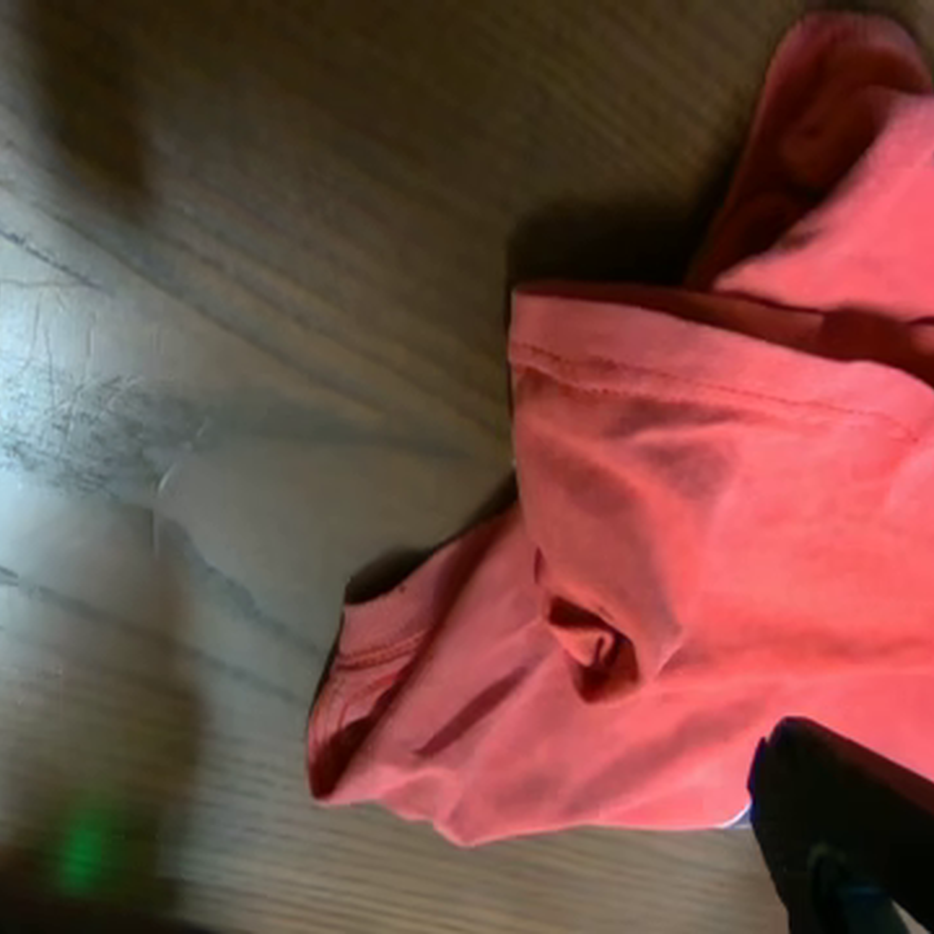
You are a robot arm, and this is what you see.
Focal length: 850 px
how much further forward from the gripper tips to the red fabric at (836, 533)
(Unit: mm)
Approximately 128 mm.

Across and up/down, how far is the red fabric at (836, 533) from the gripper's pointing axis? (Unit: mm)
132 mm to the right / 44 mm down.

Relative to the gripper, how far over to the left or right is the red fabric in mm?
132 mm to the right.

